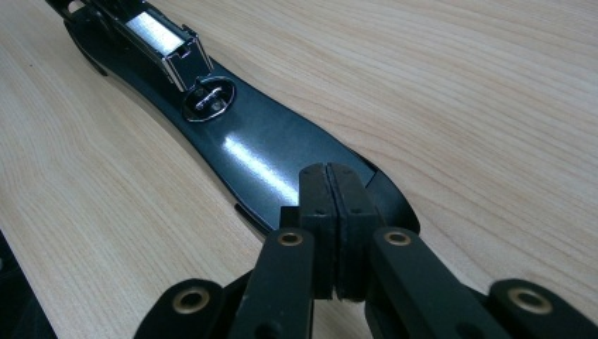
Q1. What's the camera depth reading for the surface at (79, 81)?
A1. Somewhere near 189 millimetres.

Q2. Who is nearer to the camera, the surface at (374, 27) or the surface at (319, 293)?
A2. Closer: the surface at (319, 293)

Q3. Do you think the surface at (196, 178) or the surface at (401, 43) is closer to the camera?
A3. The surface at (196, 178), it seems.

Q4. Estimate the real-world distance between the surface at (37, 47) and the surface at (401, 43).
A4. Estimated: 243 millimetres.

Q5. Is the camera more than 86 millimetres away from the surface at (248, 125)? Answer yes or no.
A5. yes

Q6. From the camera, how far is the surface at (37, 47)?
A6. I'd estimate 211 millimetres.

